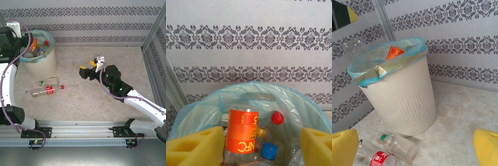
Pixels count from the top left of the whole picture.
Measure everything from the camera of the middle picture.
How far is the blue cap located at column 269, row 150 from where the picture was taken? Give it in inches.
9.9 in
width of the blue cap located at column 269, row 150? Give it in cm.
3.1 cm
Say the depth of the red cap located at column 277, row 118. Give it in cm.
32.9 cm
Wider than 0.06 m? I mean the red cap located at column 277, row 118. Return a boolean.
false
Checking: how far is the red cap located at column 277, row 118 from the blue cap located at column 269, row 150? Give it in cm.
9.1 cm
